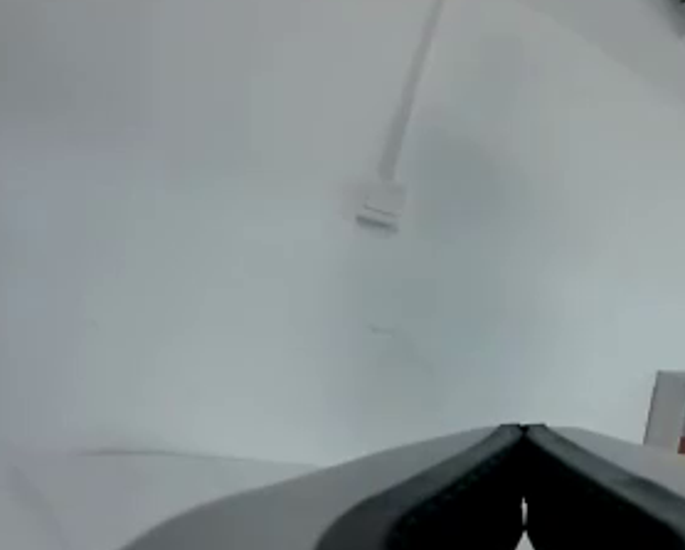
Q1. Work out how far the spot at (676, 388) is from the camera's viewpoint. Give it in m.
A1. About 0.876 m from the camera.

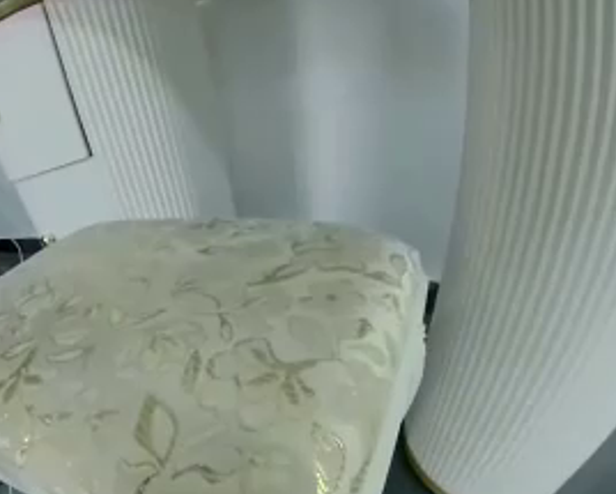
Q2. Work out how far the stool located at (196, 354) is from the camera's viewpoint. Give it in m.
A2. About 0.134 m from the camera.

